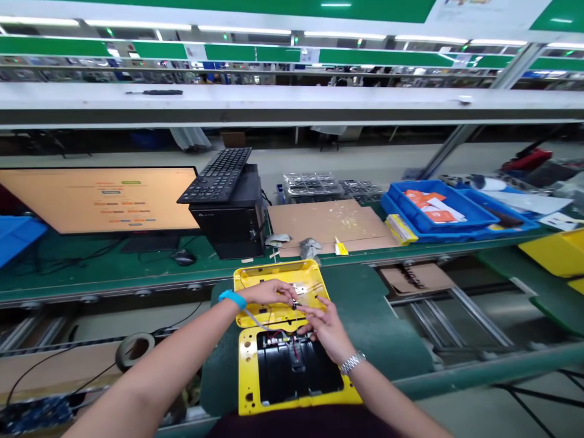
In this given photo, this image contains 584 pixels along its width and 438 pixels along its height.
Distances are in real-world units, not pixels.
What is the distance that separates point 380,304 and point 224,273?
1.830 ft

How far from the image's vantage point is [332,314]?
0.416 meters

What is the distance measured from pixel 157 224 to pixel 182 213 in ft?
0.437

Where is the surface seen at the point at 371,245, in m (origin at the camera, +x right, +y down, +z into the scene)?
(0.336, 0.150, 0.812)

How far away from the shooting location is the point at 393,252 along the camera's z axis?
81.3 centimetres

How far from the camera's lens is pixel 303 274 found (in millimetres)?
659

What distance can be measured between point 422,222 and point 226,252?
77.7 centimetres

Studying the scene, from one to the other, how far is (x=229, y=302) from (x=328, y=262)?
456 millimetres

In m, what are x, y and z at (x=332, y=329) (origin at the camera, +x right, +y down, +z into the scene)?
(0.080, 0.290, 0.376)

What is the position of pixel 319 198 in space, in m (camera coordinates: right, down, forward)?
(0.227, -0.224, 1.608)

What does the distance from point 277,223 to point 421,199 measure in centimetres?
69.0

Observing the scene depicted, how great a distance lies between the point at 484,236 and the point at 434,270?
0.993ft

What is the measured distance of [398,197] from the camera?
90.0 cm

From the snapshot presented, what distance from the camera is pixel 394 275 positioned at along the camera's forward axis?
93.5cm

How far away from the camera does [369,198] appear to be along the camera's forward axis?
5.339ft

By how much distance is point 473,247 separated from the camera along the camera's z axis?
2.689 ft

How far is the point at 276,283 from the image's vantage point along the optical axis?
18.39 inches

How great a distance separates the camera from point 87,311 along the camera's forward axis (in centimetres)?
114.2
